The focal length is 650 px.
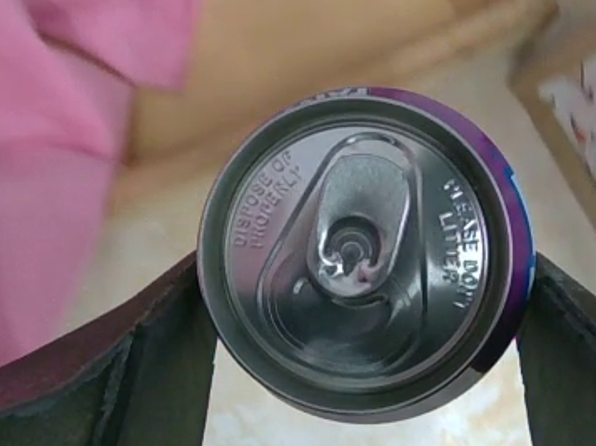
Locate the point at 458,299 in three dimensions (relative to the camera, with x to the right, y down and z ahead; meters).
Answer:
(0.028, 0.014, 0.114)

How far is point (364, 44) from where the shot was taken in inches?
12.94

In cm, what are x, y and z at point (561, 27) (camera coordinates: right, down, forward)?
(13.6, -10.1, 32.0)

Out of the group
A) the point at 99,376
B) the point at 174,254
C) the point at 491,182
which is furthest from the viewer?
the point at 174,254

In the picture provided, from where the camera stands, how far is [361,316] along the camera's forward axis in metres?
0.12

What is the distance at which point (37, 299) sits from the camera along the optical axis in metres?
0.26

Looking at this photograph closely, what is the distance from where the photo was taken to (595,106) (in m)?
0.26

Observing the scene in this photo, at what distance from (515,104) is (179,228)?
0.18 m

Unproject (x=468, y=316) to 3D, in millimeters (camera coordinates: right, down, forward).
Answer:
(30, 16, 114)

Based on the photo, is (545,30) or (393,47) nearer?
(545,30)

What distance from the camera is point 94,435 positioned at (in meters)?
0.08

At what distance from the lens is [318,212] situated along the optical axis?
0.12 m

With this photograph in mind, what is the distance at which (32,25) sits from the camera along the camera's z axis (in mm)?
286

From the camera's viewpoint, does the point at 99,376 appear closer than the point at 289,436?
Yes

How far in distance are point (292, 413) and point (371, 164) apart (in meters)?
0.25

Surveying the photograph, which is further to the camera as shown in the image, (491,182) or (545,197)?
(545,197)

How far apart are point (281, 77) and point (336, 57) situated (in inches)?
1.18

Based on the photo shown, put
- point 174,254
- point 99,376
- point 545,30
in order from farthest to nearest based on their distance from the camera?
point 174,254, point 545,30, point 99,376

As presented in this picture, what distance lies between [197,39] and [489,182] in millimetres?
255

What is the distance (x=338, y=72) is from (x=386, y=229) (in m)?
0.20

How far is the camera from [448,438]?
329 mm

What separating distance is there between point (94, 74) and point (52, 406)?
0.26 m

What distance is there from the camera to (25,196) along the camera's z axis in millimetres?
276
